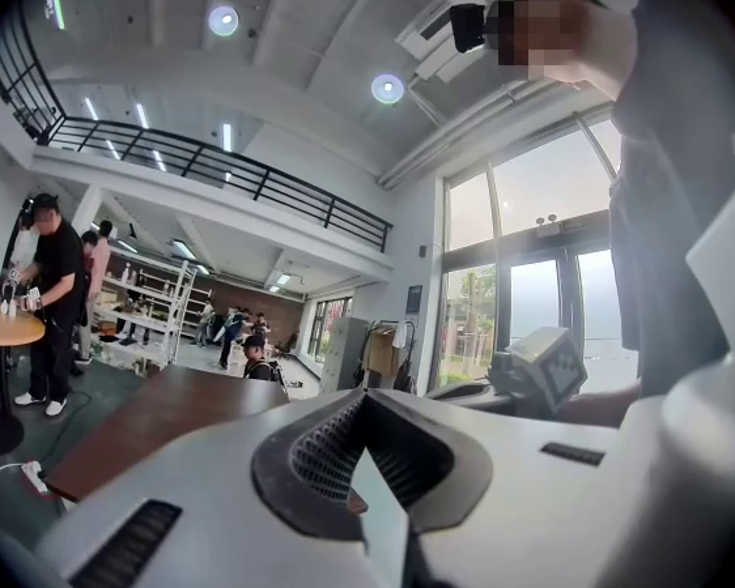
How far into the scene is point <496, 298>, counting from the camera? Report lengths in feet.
around 7.3 ft

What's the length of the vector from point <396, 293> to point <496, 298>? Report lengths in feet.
around 5.4 ft

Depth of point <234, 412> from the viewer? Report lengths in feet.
around 2.4 ft

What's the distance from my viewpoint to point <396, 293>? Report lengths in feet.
around 11.3 ft

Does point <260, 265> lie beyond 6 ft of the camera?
yes

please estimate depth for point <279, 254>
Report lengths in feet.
around 12.3 ft

